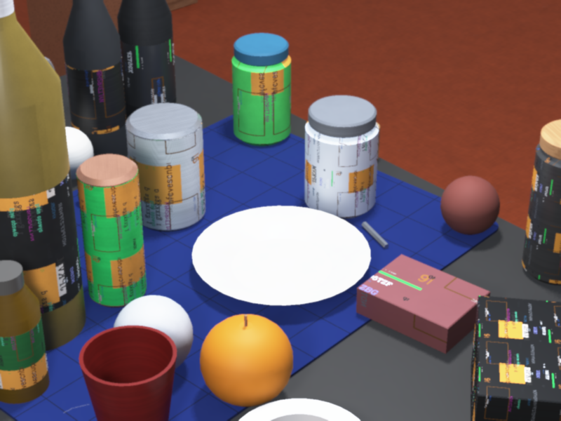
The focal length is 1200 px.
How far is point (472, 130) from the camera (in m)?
3.319
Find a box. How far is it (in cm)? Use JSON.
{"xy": [421, 302], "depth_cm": 104.5}
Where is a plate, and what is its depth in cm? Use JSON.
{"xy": [281, 255], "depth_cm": 115.2}
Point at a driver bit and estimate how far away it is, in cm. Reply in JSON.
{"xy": [375, 235], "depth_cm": 118.0}
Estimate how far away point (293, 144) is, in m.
1.351
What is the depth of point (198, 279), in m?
1.125
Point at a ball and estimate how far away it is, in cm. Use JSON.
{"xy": [470, 205], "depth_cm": 115.3}
